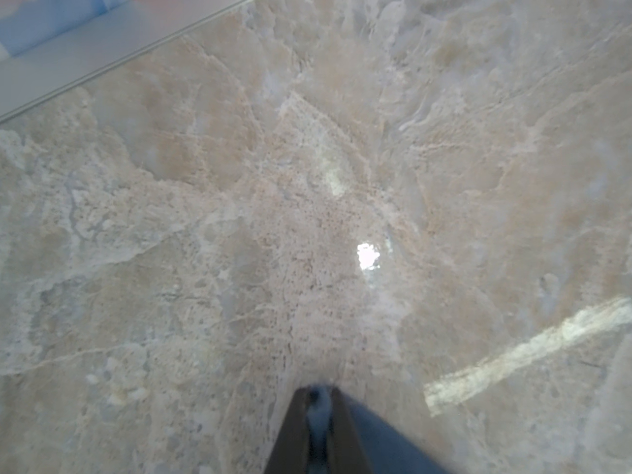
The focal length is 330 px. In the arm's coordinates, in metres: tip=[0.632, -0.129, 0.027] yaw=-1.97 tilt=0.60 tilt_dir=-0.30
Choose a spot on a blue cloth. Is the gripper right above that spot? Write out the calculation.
Blue cloth: at (390, 455)
Going straight down, the gripper lands at: (320, 392)
Offset right in the picture: about 0.021 m
Offset up in the picture: about -0.016 m
Picture right, in the arm's axes = (cos(yaw), sin(yaw)) = (cos(-1.97), sin(-1.97)) = (-0.389, -0.921)
Picture up, in the arm's axes = (-sin(yaw), cos(yaw)) = (0.921, -0.389)
Move = offset right * picture right + offset up * picture up = 0.021 * (-0.389, -0.921) + (-0.016) * (0.921, -0.389) = (-0.023, -0.013) m
Goal = tip + move = (0.632, -0.129) + (-0.023, -0.013) = (0.609, -0.142) m
Distance to move = sqrt((-0.023)^2 + (-0.013)^2) = 0.026 m
Lined up (within 0.02 m)? 0.026 >= 0.02, so no
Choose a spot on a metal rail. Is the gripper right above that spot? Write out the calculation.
Metal rail: at (110, 56)
Going straight down, the gripper lands at: (320, 392)
Offset right in the picture: about -0.074 m
Offset up in the picture: about 0.104 m
Picture right, in the arm's axes = (cos(yaw), sin(yaw)) = (cos(-1.97), sin(-1.97)) = (-0.389, -0.921)
Picture up, in the arm's axes = (-sin(yaw), cos(yaw)) = (0.921, -0.389)
Move = offset right * picture right + offset up * picture up = -0.074 * (-0.389, -0.921) + 0.104 * (0.921, -0.389) = (0.125, 0.028) m
Goal = tip + move = (0.632, -0.129) + (0.125, 0.028) = (0.757, -0.101) m
Distance to move = sqrt(0.125^2 + 0.028^2) = 0.128 m
Lined up (within 0.02 m)? 0.128 >= 0.02, so no
